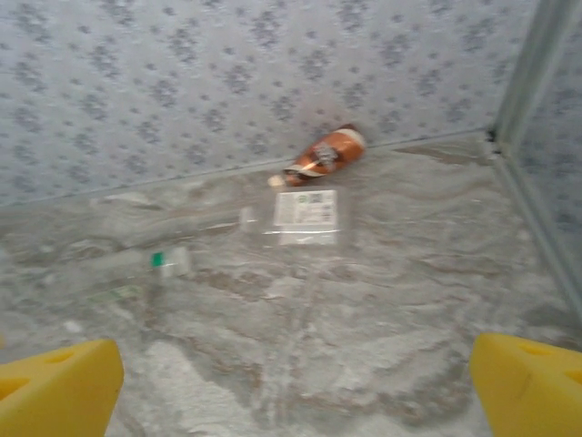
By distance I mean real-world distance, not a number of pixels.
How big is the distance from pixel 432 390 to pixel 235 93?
482mm

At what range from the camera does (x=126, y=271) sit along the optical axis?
1.841ft

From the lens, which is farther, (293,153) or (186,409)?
(293,153)

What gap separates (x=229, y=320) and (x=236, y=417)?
0.397 feet

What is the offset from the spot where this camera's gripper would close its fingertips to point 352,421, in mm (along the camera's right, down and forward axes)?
(66, 191, 301)

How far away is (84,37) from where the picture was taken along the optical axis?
1.529 feet

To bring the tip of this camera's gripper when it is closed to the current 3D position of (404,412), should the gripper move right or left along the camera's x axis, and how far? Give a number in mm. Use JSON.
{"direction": "right", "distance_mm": 123}

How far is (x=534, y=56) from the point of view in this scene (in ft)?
1.646

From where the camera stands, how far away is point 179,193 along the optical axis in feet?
2.108

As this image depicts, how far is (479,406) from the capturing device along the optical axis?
0.383 metres

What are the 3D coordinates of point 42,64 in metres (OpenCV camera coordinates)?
(-0.349, -0.216, 0.491)

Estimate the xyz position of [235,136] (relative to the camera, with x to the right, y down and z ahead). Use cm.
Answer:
(-9.9, -14.3, 61.5)

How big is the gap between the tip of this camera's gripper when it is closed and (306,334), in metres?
0.384

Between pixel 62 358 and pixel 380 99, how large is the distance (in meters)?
0.575

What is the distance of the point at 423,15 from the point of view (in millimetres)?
468

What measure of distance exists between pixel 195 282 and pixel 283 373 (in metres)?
0.190

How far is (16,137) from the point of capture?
0.587 metres

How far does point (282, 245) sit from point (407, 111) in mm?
308

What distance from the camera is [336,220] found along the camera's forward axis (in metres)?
0.490

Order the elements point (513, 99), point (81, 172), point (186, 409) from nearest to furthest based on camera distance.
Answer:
point (186, 409), point (513, 99), point (81, 172)

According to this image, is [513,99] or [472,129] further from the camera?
[472,129]

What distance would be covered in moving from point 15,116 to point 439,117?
2.277ft

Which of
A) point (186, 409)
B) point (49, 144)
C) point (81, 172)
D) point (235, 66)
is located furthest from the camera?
point (81, 172)

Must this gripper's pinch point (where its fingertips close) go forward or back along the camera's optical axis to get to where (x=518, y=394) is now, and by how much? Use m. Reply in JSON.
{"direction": "back", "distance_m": 0.018}

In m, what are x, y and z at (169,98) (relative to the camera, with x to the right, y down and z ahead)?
(-0.190, -0.186, 0.548)

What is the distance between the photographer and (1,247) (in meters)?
0.637

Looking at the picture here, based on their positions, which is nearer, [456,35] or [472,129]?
[456,35]
